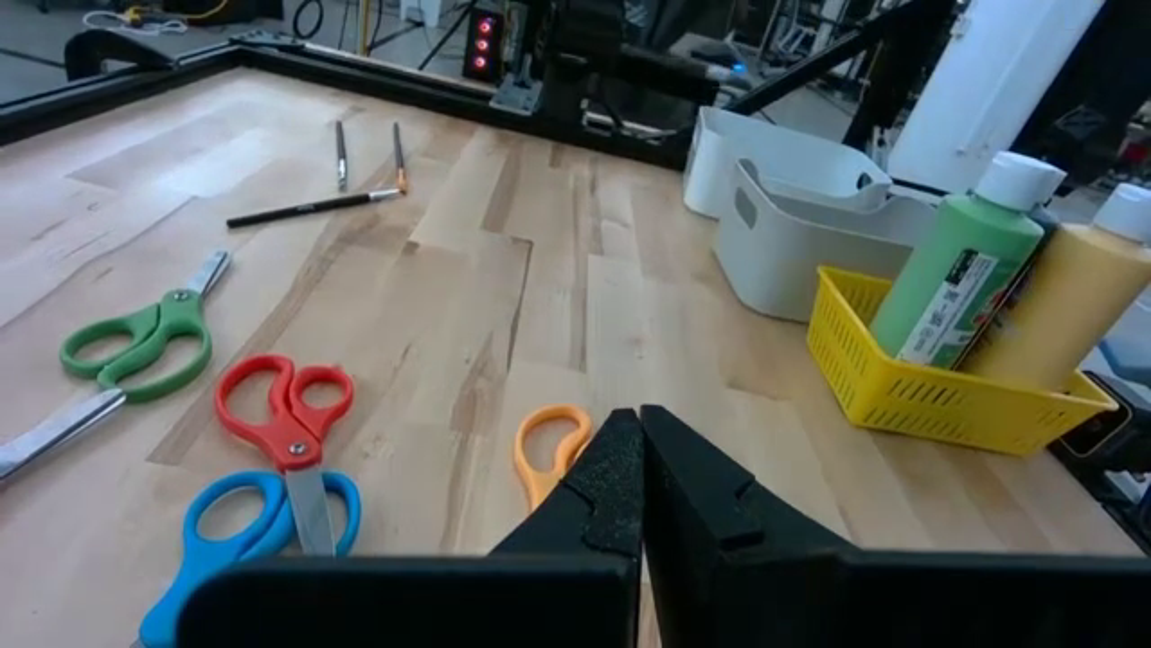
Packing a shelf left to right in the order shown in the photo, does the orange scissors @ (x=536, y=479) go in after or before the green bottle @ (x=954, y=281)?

Before

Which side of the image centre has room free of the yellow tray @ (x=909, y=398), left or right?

Left

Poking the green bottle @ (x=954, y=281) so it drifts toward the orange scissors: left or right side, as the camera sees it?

Right

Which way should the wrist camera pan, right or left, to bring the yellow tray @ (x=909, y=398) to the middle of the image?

Right

